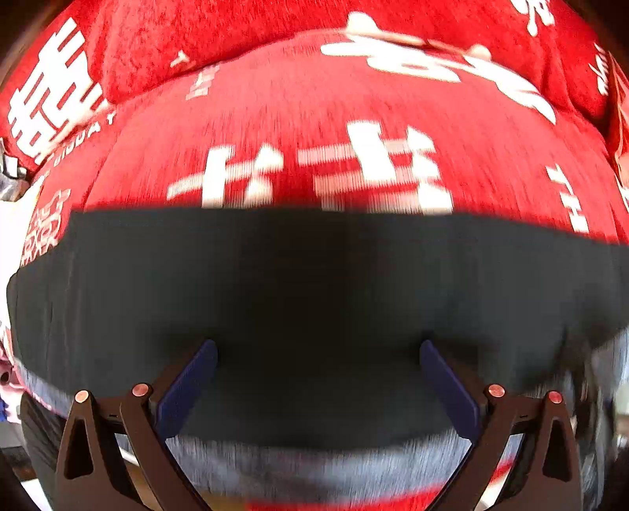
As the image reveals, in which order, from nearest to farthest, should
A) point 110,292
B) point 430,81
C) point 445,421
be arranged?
point 445,421 < point 110,292 < point 430,81

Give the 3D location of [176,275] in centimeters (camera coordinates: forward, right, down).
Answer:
(12.0, -7.8, 0.4)

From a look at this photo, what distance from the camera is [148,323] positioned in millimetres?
115

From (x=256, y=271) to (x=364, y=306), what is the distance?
2.18 inches

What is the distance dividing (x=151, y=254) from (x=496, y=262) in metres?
0.206

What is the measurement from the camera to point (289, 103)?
0.169 meters

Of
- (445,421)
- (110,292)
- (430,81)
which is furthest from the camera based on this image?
(430,81)

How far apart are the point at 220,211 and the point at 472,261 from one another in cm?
14.4

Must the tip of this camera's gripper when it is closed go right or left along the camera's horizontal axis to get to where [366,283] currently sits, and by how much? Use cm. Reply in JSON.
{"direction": "right", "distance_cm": 2.5}

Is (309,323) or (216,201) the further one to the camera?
(216,201)

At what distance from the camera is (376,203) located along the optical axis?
12.9cm

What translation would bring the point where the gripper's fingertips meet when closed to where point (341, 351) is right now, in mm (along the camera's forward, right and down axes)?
(-21, 12, 5)

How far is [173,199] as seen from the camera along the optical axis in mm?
146

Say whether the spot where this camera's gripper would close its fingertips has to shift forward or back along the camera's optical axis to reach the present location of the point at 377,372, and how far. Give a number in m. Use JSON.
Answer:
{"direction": "back", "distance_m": 0.024}

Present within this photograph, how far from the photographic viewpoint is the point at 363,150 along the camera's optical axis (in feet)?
0.467

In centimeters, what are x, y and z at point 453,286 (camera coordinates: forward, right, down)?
(11.3, 7.2, 1.0)

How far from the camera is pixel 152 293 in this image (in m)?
0.119

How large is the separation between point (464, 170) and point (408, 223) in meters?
0.068

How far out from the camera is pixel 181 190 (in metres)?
0.147

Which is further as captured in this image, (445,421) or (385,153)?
(385,153)

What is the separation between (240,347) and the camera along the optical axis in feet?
0.368

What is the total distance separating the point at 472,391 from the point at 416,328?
48mm

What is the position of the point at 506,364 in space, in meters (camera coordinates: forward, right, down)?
(0.098, 0.107, 0.055)

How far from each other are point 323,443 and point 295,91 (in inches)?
10.25

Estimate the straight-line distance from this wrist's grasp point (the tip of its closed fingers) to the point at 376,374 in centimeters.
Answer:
4.1

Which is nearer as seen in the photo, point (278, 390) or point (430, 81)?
point (278, 390)

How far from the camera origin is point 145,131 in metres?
0.197
